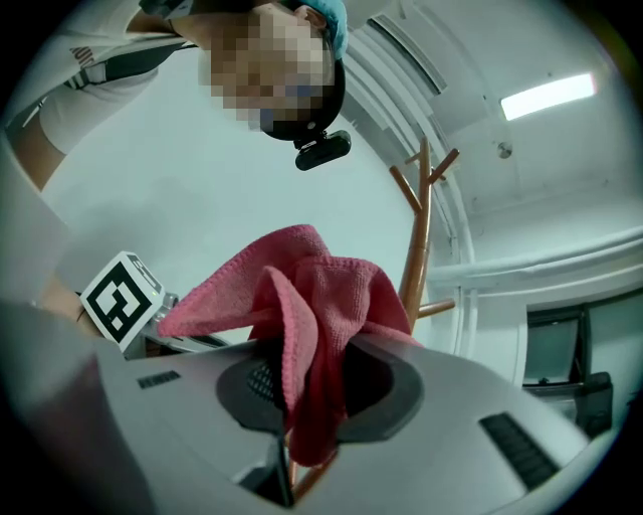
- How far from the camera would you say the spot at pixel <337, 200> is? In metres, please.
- The camera is 0.867 metres from the spot at pixel <337, 200>.
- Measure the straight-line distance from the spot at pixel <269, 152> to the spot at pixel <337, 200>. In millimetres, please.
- Around 452 millimetres, point to point.
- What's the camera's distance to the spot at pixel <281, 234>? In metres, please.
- 0.098 metres.
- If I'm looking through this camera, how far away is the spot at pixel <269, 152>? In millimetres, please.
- 631 millimetres, roughly.
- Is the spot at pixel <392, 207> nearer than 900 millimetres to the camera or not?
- no
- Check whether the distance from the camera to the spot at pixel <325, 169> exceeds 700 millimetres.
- yes
